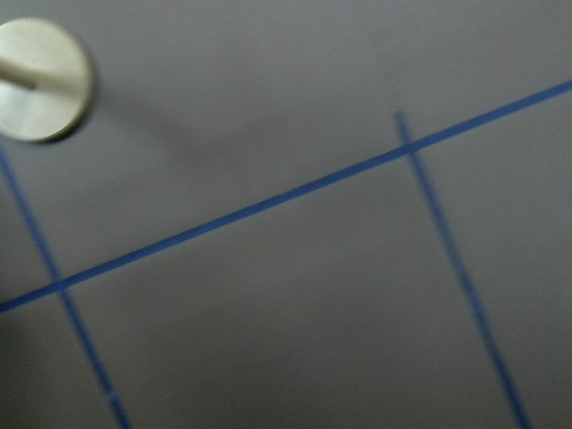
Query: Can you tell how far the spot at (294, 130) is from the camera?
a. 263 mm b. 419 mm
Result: b
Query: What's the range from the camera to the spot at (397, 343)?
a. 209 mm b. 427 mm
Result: b
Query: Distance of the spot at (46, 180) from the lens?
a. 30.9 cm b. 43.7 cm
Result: b
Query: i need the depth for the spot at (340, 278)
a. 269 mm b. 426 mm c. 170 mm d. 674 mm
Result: b
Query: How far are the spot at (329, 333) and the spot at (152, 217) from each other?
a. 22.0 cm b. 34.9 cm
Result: a
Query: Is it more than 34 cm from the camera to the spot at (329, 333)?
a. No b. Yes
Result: b
